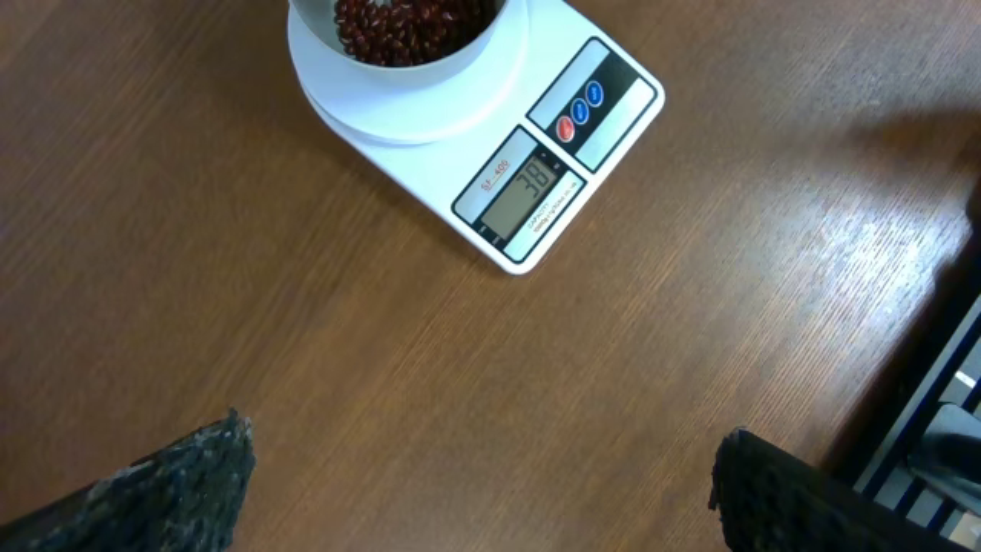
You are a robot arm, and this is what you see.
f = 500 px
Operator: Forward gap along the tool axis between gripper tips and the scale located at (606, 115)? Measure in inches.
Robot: around 10 in
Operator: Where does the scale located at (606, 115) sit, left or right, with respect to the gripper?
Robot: right
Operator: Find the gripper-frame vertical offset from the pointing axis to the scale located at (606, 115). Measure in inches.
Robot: 1 in up
